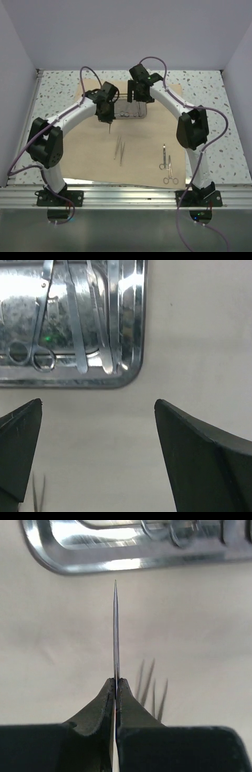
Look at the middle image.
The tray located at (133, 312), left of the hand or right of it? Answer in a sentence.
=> Horizontally, the tray located at (133, 312) is offset from the gripper to the right.
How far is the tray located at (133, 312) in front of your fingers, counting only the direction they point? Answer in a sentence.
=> The gripper's remaining advance to be level with the tray located at (133, 312) is 4.4 in.
